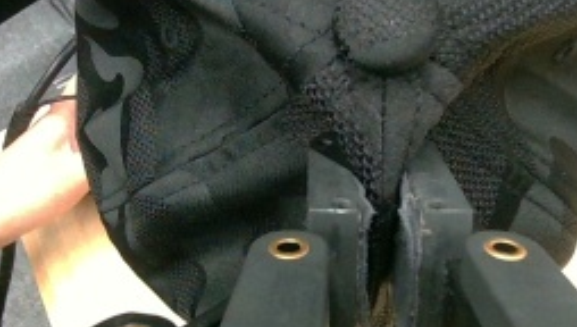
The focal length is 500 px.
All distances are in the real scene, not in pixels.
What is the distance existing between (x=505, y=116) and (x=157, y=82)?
86 millimetres

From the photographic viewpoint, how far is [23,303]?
110.0cm

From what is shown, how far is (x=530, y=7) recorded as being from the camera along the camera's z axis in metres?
0.095

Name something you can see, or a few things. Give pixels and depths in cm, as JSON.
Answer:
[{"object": "crown button", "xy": [385, 19], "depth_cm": 8.9}]

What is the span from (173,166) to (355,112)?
0.056 m

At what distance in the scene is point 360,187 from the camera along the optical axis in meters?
0.090

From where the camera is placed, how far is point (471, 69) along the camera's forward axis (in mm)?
93

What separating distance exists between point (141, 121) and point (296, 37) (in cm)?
6.0

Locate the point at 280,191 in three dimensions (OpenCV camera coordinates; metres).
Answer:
(-0.002, 0.006, 0.114)

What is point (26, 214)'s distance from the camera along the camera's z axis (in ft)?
1.059

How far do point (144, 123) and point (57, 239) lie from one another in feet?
1.024

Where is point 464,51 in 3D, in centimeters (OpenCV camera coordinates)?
(3.4, -2.2, 9.1)

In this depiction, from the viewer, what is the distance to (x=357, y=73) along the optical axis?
0.092m

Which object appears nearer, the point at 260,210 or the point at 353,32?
the point at 353,32

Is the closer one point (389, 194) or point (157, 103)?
point (389, 194)

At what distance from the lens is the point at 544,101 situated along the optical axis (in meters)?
0.118

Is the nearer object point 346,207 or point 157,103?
point 346,207

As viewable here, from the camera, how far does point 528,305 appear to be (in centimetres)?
6.2
